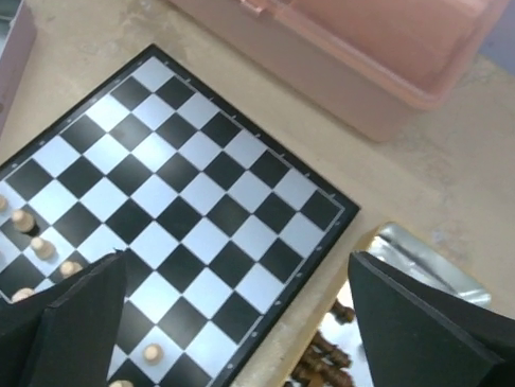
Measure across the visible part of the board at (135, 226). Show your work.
Real span ≈ 27.9 cm
Edge pixels: (30, 143), (268, 331)
Apparent span = √((268 - 30)² + (331 - 143)²) = 303 px
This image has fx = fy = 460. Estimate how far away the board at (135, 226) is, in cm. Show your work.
Distance = focal length · real span / apparent span = 460 · 27.9 / 303 = 42.4 cm
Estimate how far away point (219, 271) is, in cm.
40.7
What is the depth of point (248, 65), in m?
0.527
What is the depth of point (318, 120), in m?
0.508
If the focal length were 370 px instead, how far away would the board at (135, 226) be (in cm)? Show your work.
Distance = focal length · real span / apparent span = 370 · 27.9 / 303 = 34.1 cm
